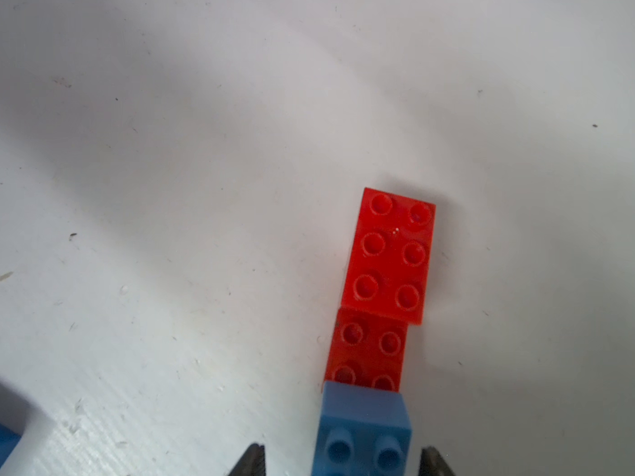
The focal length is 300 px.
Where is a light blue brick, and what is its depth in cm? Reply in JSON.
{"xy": [362, 443], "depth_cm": 10.0}
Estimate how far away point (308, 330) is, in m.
0.148
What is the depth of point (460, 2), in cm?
22.3
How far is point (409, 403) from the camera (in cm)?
14.2
